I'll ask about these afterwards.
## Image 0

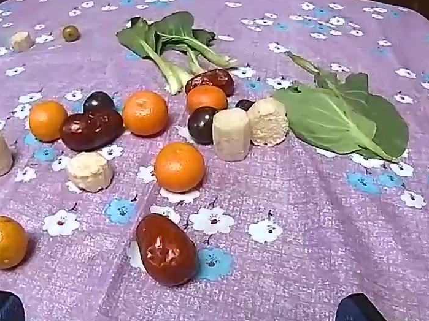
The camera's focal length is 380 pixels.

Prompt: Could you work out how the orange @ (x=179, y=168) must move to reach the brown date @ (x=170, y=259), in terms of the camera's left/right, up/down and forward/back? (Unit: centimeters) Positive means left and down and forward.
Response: [+1, +5, -6]

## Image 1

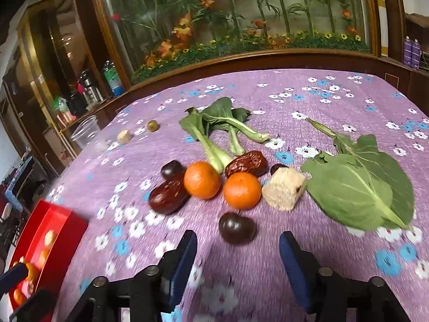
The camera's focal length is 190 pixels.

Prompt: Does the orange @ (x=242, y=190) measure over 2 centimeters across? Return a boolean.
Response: True

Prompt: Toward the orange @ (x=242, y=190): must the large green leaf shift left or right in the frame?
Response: left

